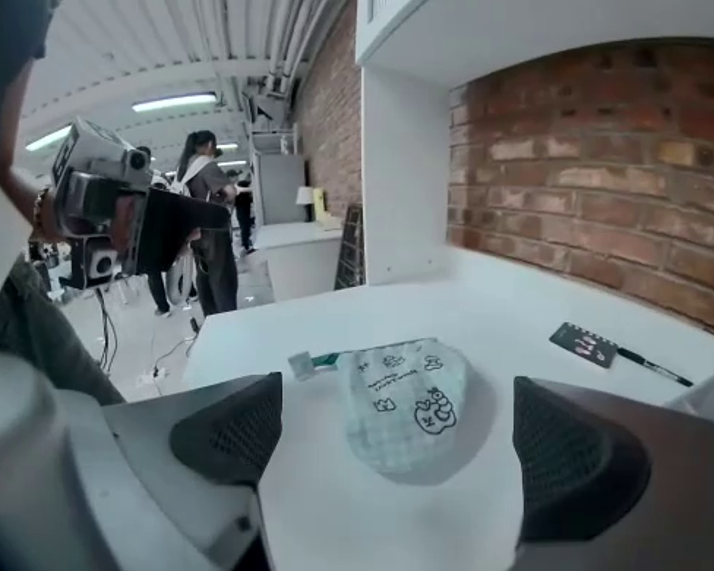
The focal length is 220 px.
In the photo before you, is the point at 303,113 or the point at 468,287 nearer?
the point at 468,287

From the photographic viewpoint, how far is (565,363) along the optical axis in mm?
210

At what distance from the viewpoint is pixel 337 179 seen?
1.577 metres

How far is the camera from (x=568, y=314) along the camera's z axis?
281 mm

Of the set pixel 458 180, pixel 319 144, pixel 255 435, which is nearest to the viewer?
pixel 255 435

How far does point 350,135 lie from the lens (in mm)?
1207

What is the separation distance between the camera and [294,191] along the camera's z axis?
2.422 m

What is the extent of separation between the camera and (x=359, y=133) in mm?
1097

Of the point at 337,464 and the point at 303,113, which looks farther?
the point at 303,113

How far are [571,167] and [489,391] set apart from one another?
443mm

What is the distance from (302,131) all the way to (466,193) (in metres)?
2.899

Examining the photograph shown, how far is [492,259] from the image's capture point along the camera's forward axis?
43.3 cm

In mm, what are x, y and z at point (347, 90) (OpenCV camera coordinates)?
(-110, -1243, 1130)

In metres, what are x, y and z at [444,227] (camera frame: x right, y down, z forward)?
(0.238, -0.160, 0.561)

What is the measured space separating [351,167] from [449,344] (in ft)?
4.213

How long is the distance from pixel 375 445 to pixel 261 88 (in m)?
4.375

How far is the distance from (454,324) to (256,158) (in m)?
2.728

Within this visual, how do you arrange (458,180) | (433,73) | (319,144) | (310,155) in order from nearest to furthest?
(433,73), (458,180), (319,144), (310,155)

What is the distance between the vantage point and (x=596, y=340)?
218 mm

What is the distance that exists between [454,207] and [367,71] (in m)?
0.434

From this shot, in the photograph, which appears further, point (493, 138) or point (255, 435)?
point (493, 138)

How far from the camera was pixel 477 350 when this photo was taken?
27.9 cm

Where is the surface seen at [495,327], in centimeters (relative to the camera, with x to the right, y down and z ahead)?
(23.0, 7.4, 32.2)
